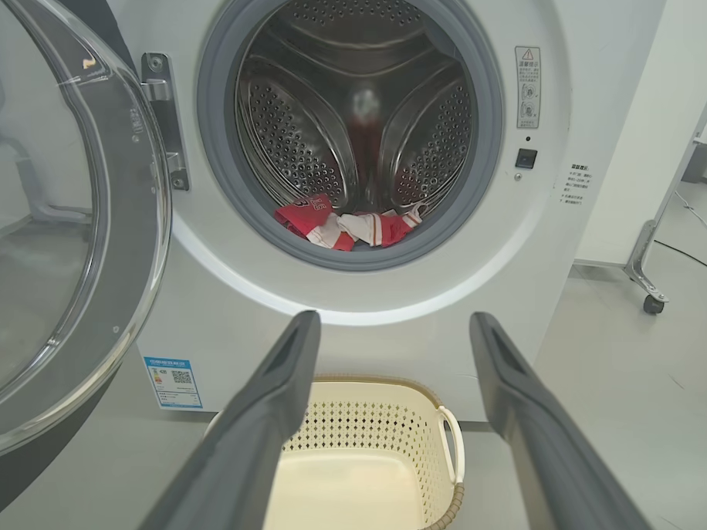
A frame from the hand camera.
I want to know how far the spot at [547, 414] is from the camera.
around 6.4 centimeters
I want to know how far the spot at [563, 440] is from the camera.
around 5.9 centimeters
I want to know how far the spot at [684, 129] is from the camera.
around 91.3 centimeters
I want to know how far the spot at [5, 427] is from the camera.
around 20.5 centimeters
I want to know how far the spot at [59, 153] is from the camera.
around 30.1 centimeters
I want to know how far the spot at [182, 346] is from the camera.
around 55.7 centimeters
